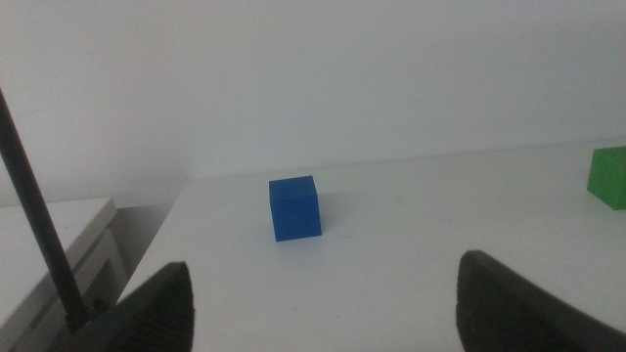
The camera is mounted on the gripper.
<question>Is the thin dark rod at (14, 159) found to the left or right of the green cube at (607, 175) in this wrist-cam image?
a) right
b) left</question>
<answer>b) left</answer>
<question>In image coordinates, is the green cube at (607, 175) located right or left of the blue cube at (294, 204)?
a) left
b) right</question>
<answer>b) right</answer>
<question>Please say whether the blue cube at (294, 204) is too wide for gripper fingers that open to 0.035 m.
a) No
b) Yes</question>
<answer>b) Yes</answer>
